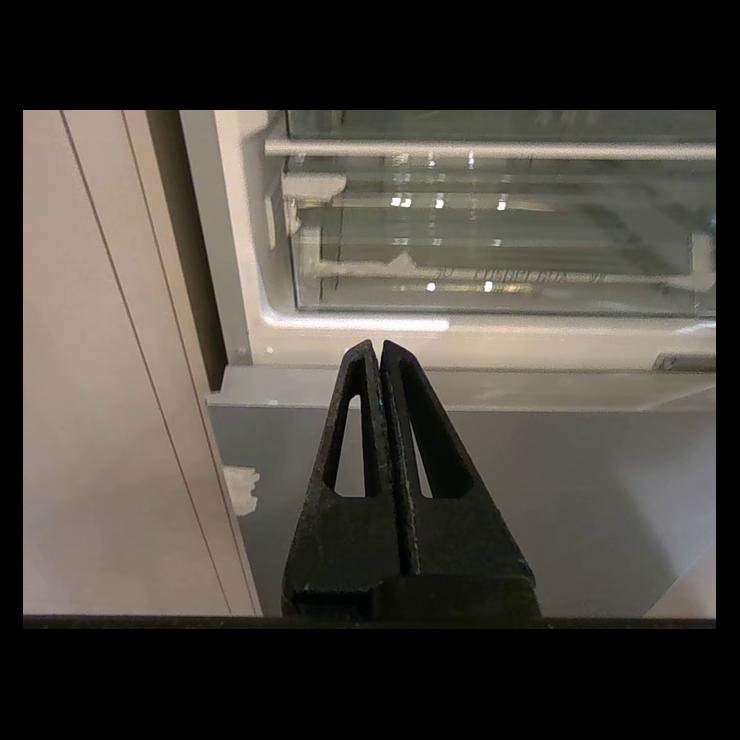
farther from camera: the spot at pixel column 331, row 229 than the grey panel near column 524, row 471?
No
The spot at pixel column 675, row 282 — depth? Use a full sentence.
The distance from the camera to the spot at pixel column 675, row 282 is 0.476 meters.
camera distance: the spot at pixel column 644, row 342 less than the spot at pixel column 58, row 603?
Yes
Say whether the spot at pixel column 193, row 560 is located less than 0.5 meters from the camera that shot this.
No
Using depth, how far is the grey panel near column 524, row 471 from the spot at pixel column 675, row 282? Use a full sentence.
A string stretched from the grey panel near column 524, row 471 to the spot at pixel column 675, row 282 would measure 0.237 meters.
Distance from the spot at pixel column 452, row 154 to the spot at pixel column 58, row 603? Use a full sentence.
The direct distance between the spot at pixel column 58, row 603 and the spot at pixel column 452, row 154 works out to 1.117 meters.
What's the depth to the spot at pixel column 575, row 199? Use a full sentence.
From where the picture was taken, the spot at pixel column 575, row 199 is about 0.423 meters away.
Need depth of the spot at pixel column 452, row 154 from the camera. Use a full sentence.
Seen from the camera, the spot at pixel column 452, row 154 lies at a depth of 0.395 meters.
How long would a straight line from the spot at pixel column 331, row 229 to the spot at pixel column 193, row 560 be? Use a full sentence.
The distance of the spot at pixel column 331, row 229 from the spot at pixel column 193, row 560 is about 0.658 meters.
